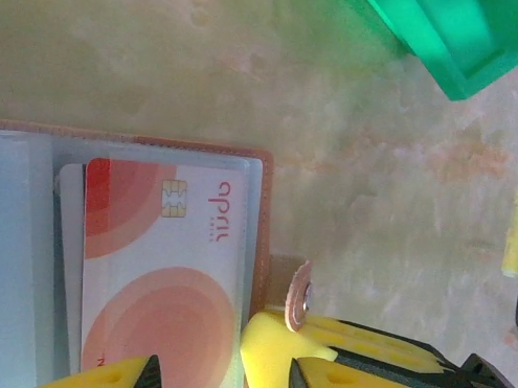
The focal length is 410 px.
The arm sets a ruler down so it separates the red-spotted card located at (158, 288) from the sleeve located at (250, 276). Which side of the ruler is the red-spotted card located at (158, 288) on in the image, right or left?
left
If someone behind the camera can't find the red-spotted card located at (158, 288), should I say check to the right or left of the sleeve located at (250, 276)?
left
